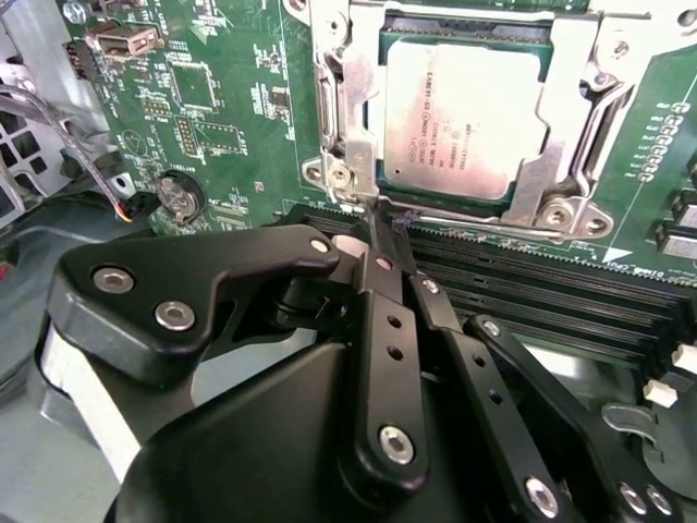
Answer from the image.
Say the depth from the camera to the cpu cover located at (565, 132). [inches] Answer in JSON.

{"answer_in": 4.3}

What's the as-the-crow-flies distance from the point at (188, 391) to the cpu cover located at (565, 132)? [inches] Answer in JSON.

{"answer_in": 4.2}

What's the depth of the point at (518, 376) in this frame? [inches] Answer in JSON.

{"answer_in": 4.1}

